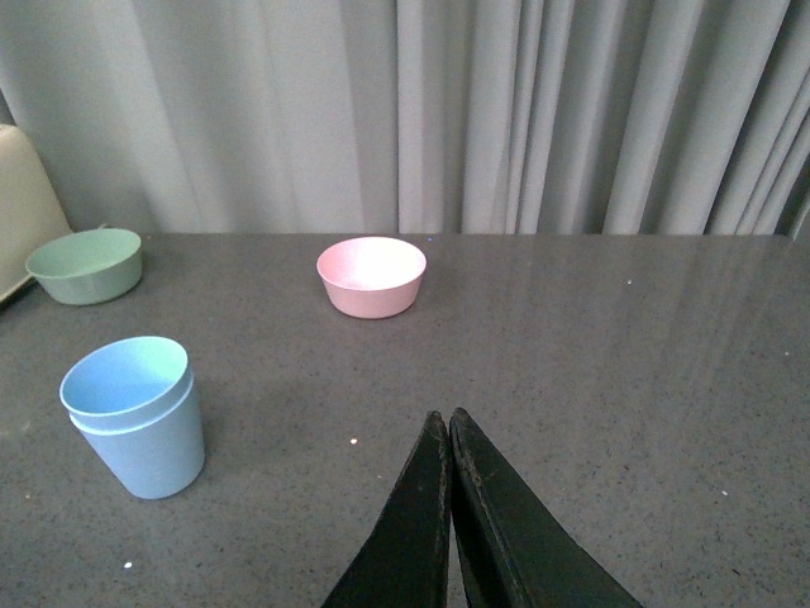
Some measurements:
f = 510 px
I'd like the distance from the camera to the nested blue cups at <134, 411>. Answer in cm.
30.1 centimetres.
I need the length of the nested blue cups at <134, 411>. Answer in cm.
11.3 centimetres.
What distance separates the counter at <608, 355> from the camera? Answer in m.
0.493 metres.
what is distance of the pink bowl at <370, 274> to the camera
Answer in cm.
61.2 centimetres.
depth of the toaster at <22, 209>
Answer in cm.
60.3 centimetres.
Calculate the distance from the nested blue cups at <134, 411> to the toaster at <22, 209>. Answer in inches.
18.2 inches.
